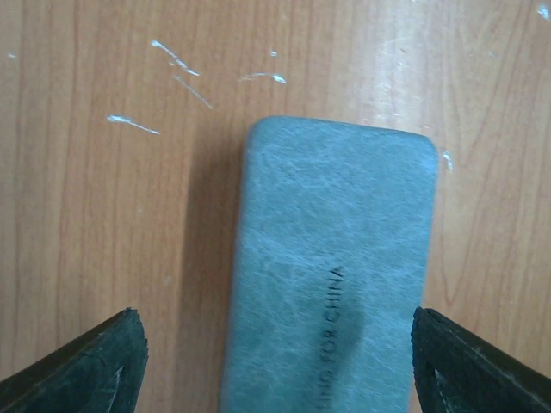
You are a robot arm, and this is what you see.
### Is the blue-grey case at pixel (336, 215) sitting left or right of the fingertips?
right

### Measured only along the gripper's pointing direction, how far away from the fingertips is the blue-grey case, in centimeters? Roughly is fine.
2

